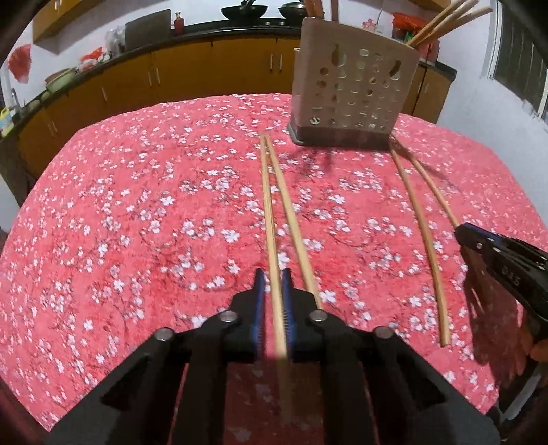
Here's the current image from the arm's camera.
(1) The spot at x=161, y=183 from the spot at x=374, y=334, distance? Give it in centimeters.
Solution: 20.0 centimeters
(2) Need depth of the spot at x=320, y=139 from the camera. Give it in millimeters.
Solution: 222 millimeters
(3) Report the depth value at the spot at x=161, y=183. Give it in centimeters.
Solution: 17.9 centimeters
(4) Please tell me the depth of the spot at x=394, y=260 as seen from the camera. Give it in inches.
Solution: 5.5 inches
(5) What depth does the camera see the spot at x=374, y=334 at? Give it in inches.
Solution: 2.5 inches
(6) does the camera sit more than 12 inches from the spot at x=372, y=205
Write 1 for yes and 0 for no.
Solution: 0
